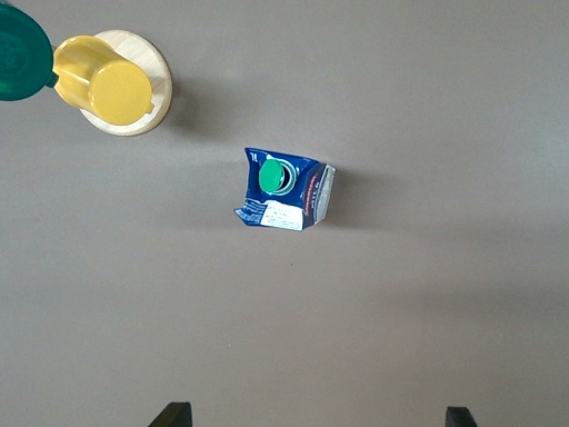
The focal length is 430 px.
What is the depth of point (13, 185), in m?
0.606
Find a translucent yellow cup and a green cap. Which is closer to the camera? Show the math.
Translucent yellow cup: pixel (102, 83), depth ≈ 41.9 cm
Green cap: pixel (21, 61), depth ≈ 31.6 cm
Depths: 31.6 < 41.9
Answer: green cap
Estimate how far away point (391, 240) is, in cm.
59.9
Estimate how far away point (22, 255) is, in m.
0.625
